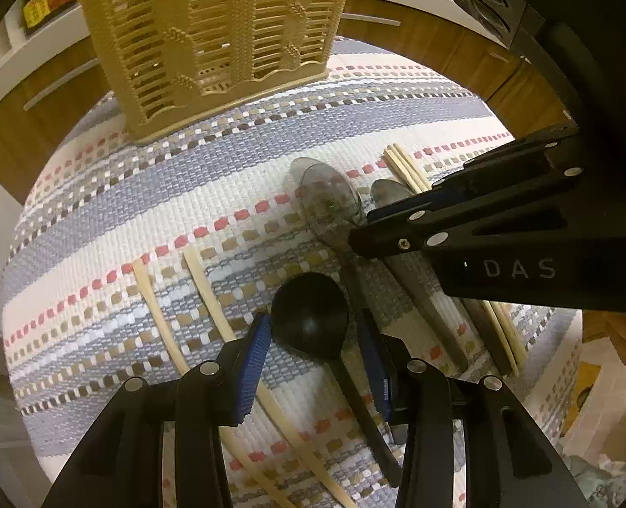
**Question:** What's the camera depth reading for the striped woven mat at [146, 192]?
A: 11 cm
B: 17 cm
**Answer:** B

**Question:** How far is it from the surface at [174, 166] over to the striped woven mat at [146, 192]?
A: 2 cm
B: 3 cm
**Answer:** B

**Question:** Which one is less deep in the scene, the surface at [420, 404] or the surface at [174, 166]?
A: the surface at [420, 404]
B: the surface at [174, 166]
**Answer:** A

**Question:** So how far away from us is the surface at [335, 476] in this picture?
A: 27 cm
B: 13 cm
**Answer:** B

**Question:** Estimate the distance from the camera to the surface at [427, 278].
A: 37 cm
B: 18 cm
C: 12 cm
D: 25 cm
**Answer:** B

**Question:** How far away from the viewer does the surface at [266, 126] sit?
A: 69 cm
B: 21 cm
C: 38 cm
**Answer:** B

**Question:** Can you tell how much farther the camera is from the surface at [399, 139] than from the surface at [274, 191]?
A: 4 cm
B: 2 cm
**Answer:** A

